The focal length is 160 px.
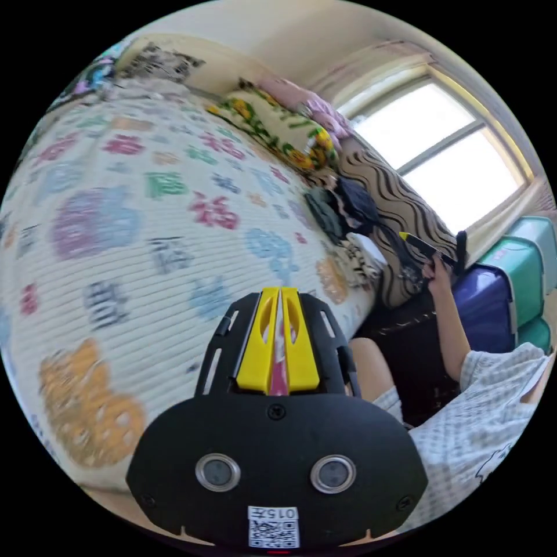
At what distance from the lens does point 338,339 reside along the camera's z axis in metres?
0.079

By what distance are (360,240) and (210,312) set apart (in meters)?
0.542

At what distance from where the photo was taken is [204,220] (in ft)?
0.926

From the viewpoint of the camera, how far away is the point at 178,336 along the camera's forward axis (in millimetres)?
183

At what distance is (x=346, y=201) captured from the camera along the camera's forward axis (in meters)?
0.619

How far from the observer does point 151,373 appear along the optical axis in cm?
14.1

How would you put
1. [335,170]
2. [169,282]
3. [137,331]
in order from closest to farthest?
[137,331] → [169,282] → [335,170]

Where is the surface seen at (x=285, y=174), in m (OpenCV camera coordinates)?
(0.028, -0.570, 0.734)

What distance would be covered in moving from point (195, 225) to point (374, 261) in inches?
22.54

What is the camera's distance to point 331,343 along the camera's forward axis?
77 millimetres

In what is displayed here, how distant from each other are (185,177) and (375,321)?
897mm

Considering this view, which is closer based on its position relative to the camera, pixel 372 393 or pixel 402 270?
pixel 372 393

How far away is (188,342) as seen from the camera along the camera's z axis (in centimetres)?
18.9

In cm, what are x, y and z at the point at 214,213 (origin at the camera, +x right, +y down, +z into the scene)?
(-13.5, -14.8, 30.5)

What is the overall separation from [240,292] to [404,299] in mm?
901

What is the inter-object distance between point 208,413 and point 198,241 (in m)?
0.271

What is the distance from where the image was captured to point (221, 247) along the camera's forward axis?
0.285m

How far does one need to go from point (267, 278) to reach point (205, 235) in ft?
0.483

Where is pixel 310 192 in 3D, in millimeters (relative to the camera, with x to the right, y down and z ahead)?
(150, -450, 724)

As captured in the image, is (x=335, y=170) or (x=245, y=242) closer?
(x=245, y=242)

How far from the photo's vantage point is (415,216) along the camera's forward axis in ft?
2.160

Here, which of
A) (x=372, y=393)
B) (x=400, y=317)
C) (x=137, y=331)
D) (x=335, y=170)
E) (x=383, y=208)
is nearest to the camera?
(x=137, y=331)

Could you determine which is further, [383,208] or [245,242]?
[383,208]
